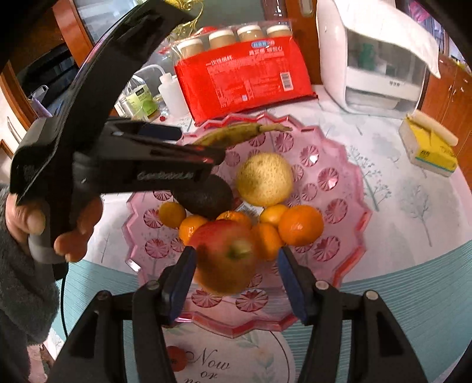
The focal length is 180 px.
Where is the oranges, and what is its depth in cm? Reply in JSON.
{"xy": [301, 225], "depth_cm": 15.6}
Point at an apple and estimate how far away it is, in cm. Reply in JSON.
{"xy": [226, 256], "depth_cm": 12.6}
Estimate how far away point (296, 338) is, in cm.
14.5
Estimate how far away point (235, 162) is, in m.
0.266
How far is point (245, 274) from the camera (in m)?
0.130
